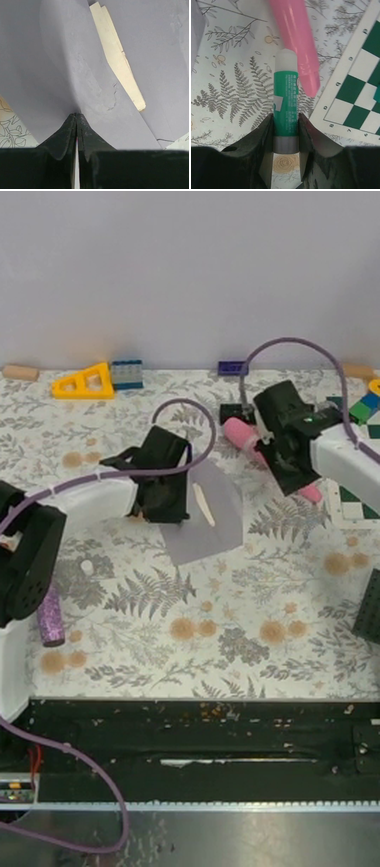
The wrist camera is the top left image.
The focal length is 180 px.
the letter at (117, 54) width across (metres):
0.016
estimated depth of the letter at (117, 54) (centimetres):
14.3
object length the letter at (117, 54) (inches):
3.7
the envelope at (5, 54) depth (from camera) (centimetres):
12.6
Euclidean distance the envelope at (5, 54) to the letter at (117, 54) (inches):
3.3
